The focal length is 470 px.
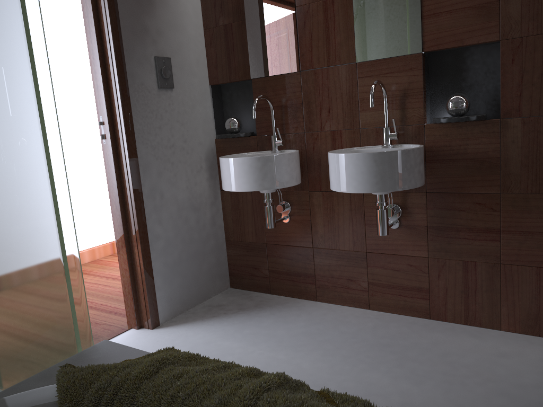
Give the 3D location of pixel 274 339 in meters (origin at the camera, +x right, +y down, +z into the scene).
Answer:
(0.01, 0.65, 2.25)

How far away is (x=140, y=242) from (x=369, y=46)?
148 centimetres

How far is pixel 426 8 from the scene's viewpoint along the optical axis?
2.06 meters

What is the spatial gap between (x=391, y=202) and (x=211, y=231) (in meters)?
1.11

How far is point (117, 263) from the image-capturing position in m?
3.82

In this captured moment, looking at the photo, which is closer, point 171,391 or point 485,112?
point 171,391

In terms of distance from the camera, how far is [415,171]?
195 cm

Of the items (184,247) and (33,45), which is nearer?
(33,45)

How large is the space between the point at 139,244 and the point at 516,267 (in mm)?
1782

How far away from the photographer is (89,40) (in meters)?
2.28

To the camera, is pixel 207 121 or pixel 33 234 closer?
pixel 33 234

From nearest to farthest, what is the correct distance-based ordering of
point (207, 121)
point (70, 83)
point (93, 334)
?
point (93, 334), point (207, 121), point (70, 83)

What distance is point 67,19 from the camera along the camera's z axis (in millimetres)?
3752

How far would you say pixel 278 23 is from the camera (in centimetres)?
247

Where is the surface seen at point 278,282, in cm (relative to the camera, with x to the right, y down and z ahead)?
(4, 47, 279)

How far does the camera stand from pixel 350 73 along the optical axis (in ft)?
7.57

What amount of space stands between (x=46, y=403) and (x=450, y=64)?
2039 mm

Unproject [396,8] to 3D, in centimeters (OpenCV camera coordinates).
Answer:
(57, -88, 212)

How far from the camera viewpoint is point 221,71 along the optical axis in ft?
8.98

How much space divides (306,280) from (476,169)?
1101 mm

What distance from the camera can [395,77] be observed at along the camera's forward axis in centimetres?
219

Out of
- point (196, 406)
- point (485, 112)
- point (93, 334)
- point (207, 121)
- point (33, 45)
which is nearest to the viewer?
point (196, 406)

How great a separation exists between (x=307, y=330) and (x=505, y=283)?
93cm
